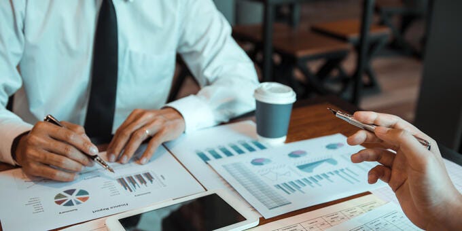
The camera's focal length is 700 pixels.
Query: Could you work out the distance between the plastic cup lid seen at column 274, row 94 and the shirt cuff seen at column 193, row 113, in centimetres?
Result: 19.4 centimetres
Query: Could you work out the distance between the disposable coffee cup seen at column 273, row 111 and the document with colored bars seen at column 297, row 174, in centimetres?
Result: 14.2 centimetres
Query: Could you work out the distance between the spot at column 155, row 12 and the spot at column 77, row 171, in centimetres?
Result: 51.4 centimetres
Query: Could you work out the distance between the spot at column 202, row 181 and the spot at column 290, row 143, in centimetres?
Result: 22.5 centimetres
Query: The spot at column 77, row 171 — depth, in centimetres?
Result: 121.5 centimetres
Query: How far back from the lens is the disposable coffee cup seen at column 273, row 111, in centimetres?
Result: 131.4 centimetres
